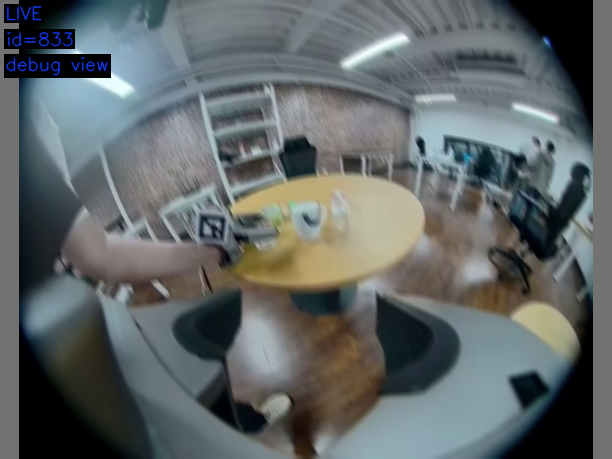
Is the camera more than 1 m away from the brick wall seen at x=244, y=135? Yes
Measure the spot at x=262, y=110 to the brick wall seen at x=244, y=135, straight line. 0.57 m
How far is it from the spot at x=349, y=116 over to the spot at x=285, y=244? 3.79 m
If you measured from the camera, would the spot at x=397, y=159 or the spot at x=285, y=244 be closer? The spot at x=285, y=244
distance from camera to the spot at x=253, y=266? 0.32 m
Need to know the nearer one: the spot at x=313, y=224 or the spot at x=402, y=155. The spot at x=313, y=224
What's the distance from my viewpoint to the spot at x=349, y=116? 2.73 m
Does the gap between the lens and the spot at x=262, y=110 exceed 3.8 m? No
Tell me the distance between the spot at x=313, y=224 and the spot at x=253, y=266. 0.19 m
